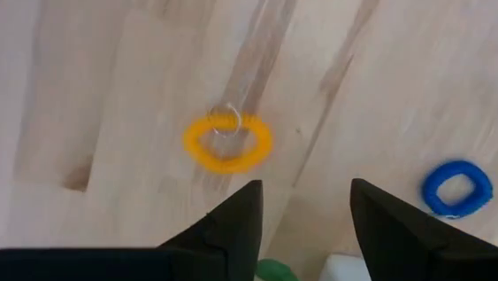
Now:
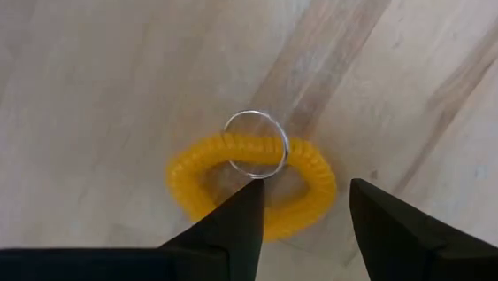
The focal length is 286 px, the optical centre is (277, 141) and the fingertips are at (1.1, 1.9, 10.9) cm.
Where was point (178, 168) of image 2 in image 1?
[187, 137]
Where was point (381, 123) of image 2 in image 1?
[295, 101]
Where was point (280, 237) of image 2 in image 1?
[243, 170]
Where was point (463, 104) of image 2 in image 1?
[339, 87]
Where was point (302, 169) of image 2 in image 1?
[254, 130]
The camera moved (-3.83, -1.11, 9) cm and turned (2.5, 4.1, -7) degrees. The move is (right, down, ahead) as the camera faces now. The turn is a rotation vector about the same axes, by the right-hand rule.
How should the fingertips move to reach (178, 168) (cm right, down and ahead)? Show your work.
Match in image 1: (187, 137)
Lens distortion: small
Without the rotation = (187, 137) rotated by (-2.5, -4.1, 7) degrees = (164, 137)
Disparity in y = 137 - 168 = -31 px
Pixels from centre = 137 - 141 = -4 px
Depth = (focal length * move down - pixels from centre * move ahead) / disparity = (286 * (-1.11) - (-4) * 9) / (-31) = (-317.46 - (-36)) / (-31) = -281.46 / (-31) = 9.1 cm
Right of the camera = (x - centre x) * depth / focal length = (178 - 277) * 9.1 / 286 = -3.1 cm
Down from the camera = (y - centre y) * depth / focal length = (168 - 141) * 9.1 / 286 = 0.9 cm
Offset = (right, down, depth) - fingertips = (-3.1, 0.9, 9.1) - (1.1, 1.9, 10.9) = (-4.2, -1.0, -1.8) cm
Would the fingertips close on that exact spot? maybe
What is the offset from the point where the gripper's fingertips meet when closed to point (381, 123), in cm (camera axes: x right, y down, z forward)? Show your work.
Match in image 1: (295, 101)
Lens distortion: small
Without the rotation = (295, 101) rotated by (-2.5, -4.1, 7) degrees = (278, 115)
Disparity in x = 278 - 381 = -103 px
Pixels from centre = 278 - 277 = 1 px
Depth = (focal length * move right - pixels from centre * move ahead) / disparity = (286 * (-3.83) - 1 * 9) / (-103) = (-1095.38 - 9) / (-103) = -1104.38 / (-103) = 10.7 cm
Right of the camera = (x - centre x) * depth / focal length = (381 - 277) * 10.7 / 286 = 3.9 cm
Down from the camera = (y - centre y) * depth / focal length = (123 - 141) * 10.7 / 286 = -0.7 cm
Offset = (right, down, depth) - fingertips = (3.9, -0.7, 10.7) - (1.1, 1.9, 10.9) = (2.8, -2.6, -0.2) cm
Would the fingertips close on that exact spot? no
